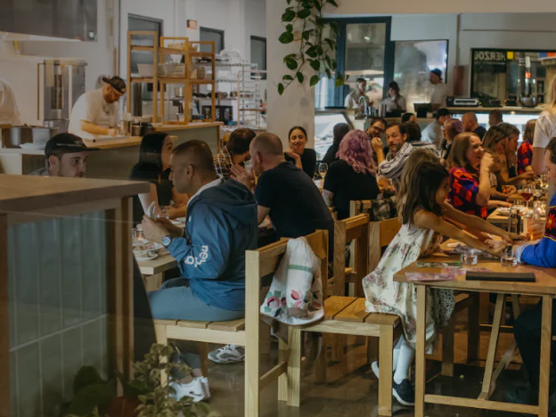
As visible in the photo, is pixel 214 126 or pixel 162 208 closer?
pixel 162 208

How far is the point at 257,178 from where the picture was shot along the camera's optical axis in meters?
4.95

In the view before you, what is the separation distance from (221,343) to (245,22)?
324 inches

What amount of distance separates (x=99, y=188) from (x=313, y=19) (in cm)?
617

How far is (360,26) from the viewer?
26.1ft

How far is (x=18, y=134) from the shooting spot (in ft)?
7.51

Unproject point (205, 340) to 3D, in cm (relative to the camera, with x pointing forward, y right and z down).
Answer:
(366, -31, 56)

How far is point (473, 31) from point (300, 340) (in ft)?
16.5

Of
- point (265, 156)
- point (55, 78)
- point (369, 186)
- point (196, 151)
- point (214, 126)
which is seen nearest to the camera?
point (55, 78)

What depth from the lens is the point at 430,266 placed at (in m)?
3.71

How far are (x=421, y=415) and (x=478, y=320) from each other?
129 cm

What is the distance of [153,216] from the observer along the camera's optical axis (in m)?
3.05

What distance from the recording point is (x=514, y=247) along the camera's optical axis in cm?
389

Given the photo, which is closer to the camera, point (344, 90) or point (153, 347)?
point (153, 347)

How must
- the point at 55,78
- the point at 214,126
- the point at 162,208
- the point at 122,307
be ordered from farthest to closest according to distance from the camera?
the point at 214,126
the point at 162,208
the point at 55,78
the point at 122,307

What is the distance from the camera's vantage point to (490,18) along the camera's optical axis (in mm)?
7872

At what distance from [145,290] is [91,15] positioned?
84 centimetres

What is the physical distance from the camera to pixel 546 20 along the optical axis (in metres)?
7.81

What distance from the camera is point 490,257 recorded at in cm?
395

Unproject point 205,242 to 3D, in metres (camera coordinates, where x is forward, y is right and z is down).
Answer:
(3.61, -0.30, 0.14)

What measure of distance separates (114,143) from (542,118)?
3.50 m

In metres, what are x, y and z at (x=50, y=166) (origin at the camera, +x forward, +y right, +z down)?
(2.35, -0.61, -0.11)

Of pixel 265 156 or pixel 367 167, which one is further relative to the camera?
pixel 367 167
